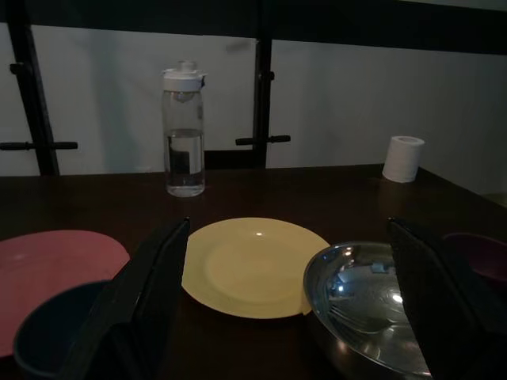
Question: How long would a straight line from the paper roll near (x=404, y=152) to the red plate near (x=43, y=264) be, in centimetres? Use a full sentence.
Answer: The red plate near (x=43, y=264) lies at a distance from the paper roll near (x=404, y=152) of about 67.9 centimetres.

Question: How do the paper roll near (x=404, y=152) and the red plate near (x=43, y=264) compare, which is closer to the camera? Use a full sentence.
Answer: Comparing the paper roll near (x=404, y=152) and the red plate near (x=43, y=264), the smaller distance from the camera belongs to the red plate.

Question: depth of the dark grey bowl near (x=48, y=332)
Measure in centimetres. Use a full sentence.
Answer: The dark grey bowl near (x=48, y=332) lies at roughly 25.5 centimetres from the camera.

